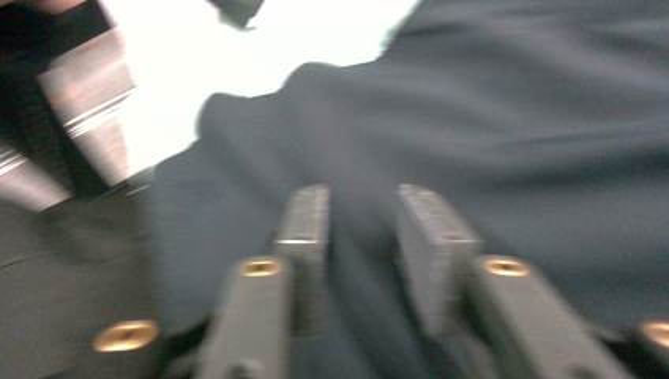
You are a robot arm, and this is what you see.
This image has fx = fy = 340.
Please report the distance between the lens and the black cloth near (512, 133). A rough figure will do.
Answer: 137 millimetres
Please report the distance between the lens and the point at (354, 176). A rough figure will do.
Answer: 137 millimetres
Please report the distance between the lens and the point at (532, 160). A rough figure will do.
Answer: 121 millimetres
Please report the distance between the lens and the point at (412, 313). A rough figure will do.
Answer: 96 millimetres
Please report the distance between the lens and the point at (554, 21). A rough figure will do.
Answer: 175 millimetres
